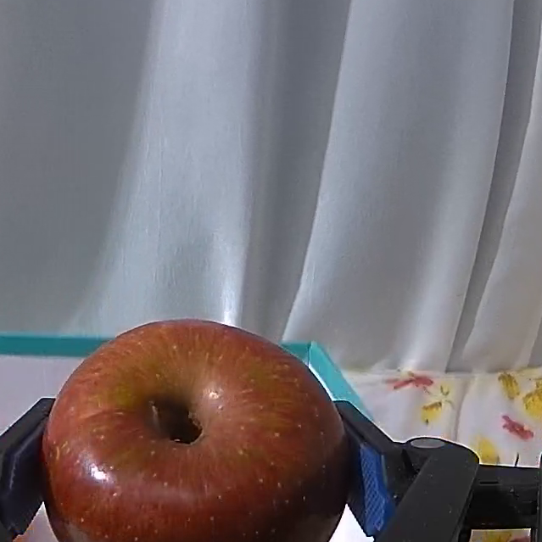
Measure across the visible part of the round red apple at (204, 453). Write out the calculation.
Real size ≈ 5.4 cm
Edges: (42, 453), (348, 453)
Apparent size = 348 − 42 = 306 px
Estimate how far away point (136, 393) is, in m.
0.109
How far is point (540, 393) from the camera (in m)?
0.478
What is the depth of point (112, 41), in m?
0.401
